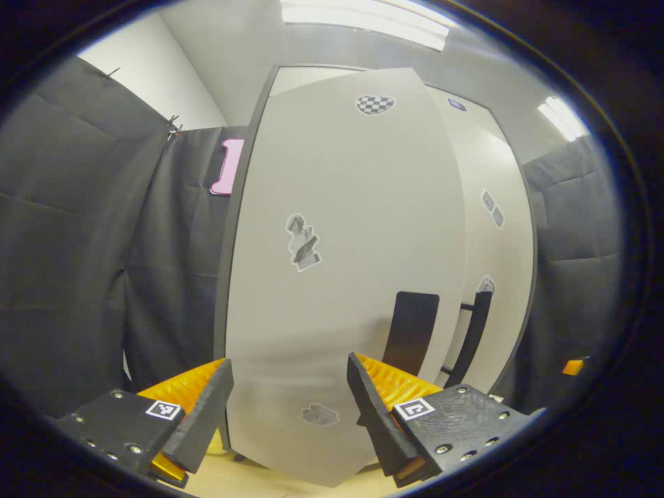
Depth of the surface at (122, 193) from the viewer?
~59.0 cm
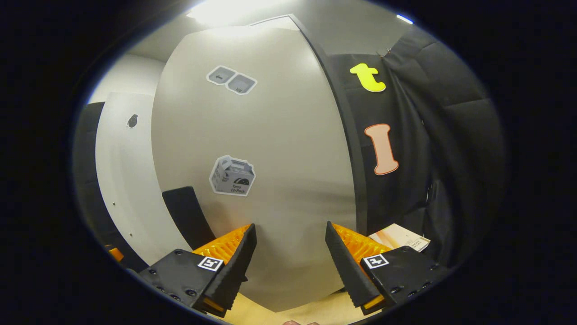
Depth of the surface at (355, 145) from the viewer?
~19.7 cm
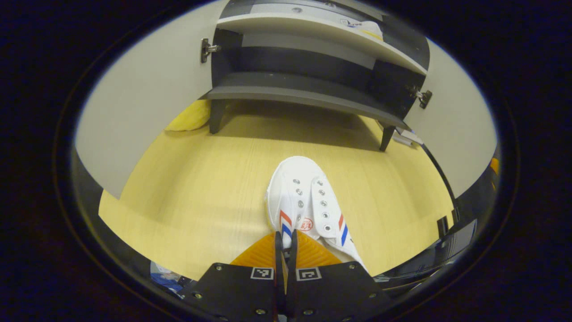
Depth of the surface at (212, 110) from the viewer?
~19.2 cm
